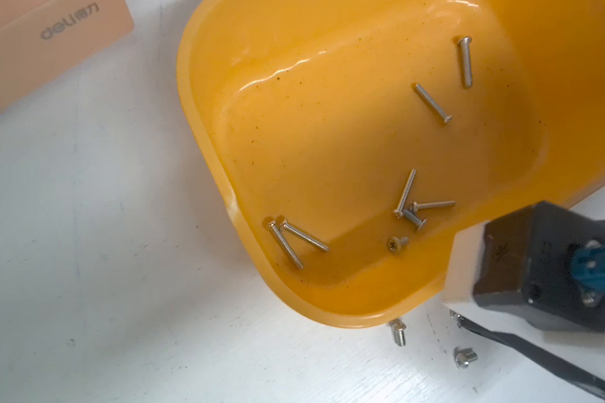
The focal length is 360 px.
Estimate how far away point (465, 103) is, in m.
0.26
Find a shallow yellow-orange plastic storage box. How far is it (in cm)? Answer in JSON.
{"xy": [309, 46], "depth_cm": 23.3}
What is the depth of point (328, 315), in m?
0.16
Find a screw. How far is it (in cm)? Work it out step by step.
Location: (424, 95)
Edges: (413, 86), (449, 121)
Size in pixels = √((449 - 413)² + (121 - 86)²) = 50 px
Real size ≈ 3.3 cm
Depth = focal length × real size / size in pixels = 360 × 3.3 / 50 = 23.8 cm
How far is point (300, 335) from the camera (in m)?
0.22
